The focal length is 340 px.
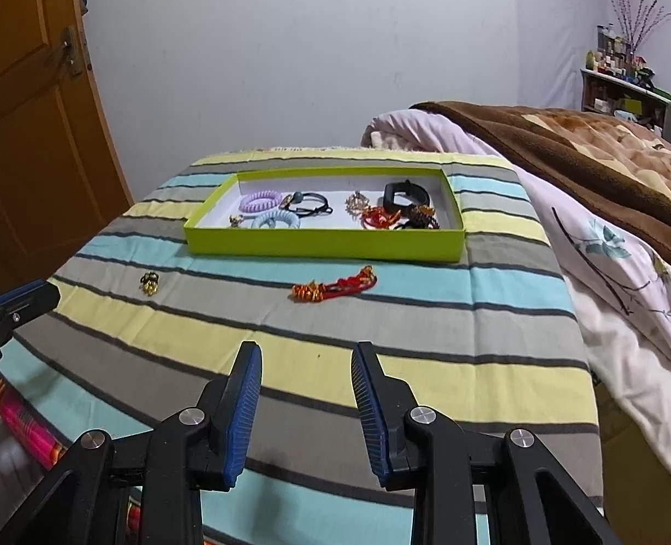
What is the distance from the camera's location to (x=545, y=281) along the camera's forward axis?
0.266 metres

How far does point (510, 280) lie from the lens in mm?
270

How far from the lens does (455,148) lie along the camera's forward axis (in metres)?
0.623

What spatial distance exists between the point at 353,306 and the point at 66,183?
123.4cm

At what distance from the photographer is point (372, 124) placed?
0.844 meters

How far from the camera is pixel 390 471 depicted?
0.219 ft

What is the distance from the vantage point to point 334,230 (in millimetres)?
296

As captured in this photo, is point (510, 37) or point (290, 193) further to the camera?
point (510, 37)

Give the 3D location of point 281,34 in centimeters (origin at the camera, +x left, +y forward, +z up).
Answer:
(19.8, 111.0, 97.6)

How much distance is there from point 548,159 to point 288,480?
28.78 inches

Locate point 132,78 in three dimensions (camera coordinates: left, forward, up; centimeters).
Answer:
(82.0, 103.3, 80.9)

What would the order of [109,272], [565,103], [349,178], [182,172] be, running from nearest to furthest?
1. [109,272]
2. [349,178]
3. [182,172]
4. [565,103]

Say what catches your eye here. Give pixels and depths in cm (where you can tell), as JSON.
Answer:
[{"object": "striped bench", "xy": [416, 382]}, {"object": "gold-and-black charm", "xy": [149, 282], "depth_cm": 30.1}, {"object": "green tray", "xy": [323, 246], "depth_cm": 30.9}, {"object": "red-and-gold bracelet", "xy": [334, 288]}]

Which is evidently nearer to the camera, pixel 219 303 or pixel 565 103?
pixel 219 303

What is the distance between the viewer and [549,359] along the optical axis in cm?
20.3

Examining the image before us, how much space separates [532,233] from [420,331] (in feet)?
0.638

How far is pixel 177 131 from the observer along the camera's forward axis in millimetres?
1234

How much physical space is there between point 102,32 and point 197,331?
4.758ft
